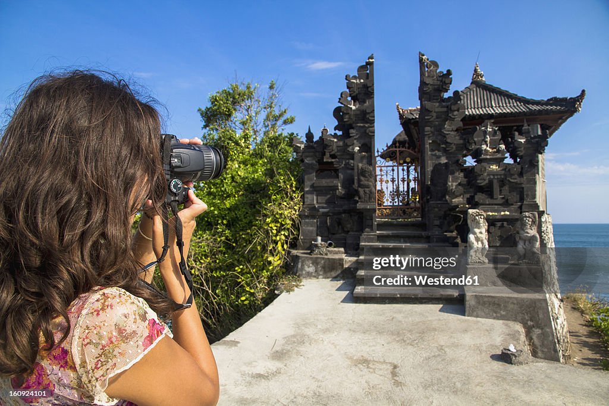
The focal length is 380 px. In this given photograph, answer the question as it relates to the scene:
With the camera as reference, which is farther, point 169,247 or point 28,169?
point 169,247

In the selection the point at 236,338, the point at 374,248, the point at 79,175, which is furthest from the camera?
the point at 374,248

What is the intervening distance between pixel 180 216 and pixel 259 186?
20.0 feet

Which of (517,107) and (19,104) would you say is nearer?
(19,104)

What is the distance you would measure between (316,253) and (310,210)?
0.93 metres

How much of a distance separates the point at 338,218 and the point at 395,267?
158 cm

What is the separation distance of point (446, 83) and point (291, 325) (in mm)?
5758

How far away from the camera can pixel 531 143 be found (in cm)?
656

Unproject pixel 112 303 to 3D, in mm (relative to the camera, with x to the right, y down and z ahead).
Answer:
(-427, 223, 833)

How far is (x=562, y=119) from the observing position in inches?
548

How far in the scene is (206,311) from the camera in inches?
269

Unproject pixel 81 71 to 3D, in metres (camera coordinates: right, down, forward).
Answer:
(-0.61, -0.36, 1.03)

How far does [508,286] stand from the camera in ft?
14.8

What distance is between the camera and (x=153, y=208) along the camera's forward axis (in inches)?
43.1

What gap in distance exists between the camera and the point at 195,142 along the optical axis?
55.4 inches

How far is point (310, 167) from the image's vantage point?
23.3 ft

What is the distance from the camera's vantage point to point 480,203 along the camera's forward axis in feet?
21.3

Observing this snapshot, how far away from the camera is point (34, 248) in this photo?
836 millimetres

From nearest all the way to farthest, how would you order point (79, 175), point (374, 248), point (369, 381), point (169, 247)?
point (79, 175), point (169, 247), point (369, 381), point (374, 248)

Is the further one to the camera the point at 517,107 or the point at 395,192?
the point at 517,107

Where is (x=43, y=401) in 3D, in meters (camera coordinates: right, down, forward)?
(-0.59, 0.45, 0.85)

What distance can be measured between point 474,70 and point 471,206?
15.0 m

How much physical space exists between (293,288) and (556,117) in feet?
43.7
